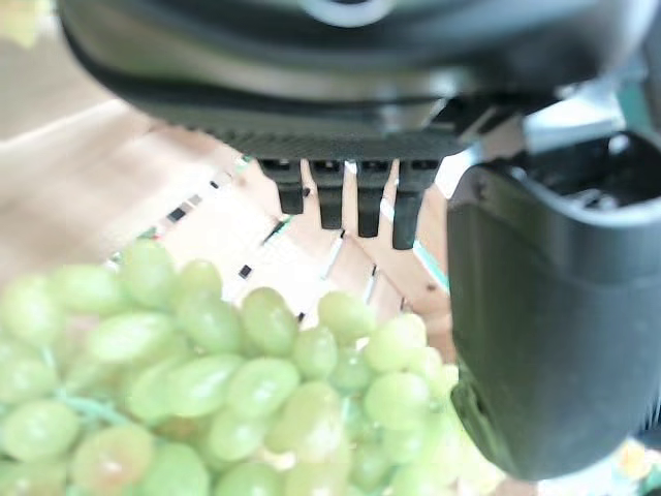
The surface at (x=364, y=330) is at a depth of 10 centimeters.
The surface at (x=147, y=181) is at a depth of 25 centimeters.
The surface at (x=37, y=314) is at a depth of 8 centimeters.
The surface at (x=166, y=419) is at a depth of 9 centimeters.
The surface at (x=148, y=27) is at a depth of 5 centimeters.
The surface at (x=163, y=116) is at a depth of 6 centimeters.
